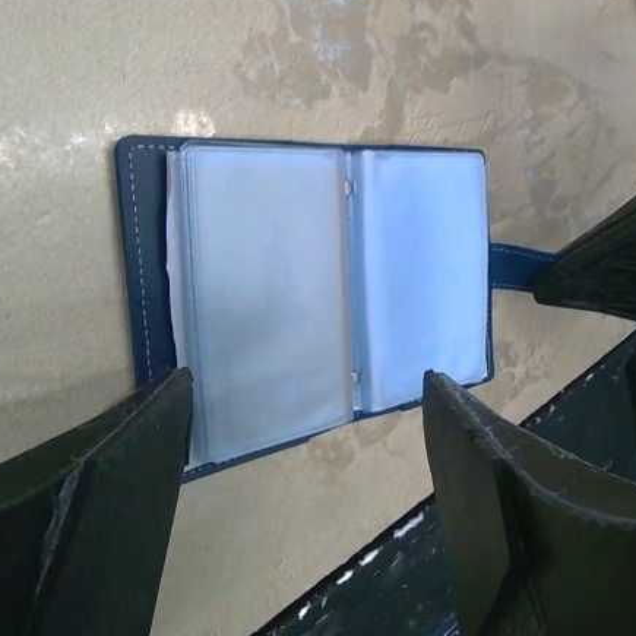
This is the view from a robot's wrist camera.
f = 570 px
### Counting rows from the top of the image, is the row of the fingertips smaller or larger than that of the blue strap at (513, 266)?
The row number is larger for the fingertips.

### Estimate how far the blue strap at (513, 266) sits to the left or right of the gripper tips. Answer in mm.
90 mm right to line up with the blue strap at (513, 266).

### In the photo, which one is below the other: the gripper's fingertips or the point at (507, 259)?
The gripper's fingertips appear below the point at (507, 259) in the photo.

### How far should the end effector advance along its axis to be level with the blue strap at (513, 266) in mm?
Roughly 100 mm.

